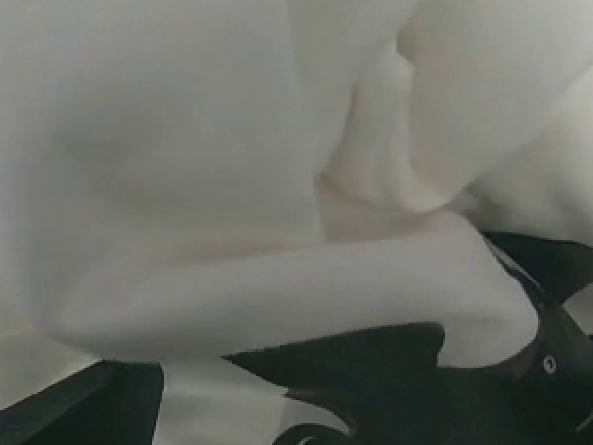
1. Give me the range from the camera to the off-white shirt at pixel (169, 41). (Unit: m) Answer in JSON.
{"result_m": 0.109}
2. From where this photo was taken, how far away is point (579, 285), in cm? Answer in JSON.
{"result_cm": 13.5}
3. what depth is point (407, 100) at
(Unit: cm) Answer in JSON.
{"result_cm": 12.8}
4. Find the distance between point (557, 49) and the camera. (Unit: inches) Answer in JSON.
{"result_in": 4.7}
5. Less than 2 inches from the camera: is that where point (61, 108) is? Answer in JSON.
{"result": false}
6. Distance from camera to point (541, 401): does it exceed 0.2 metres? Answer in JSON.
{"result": false}
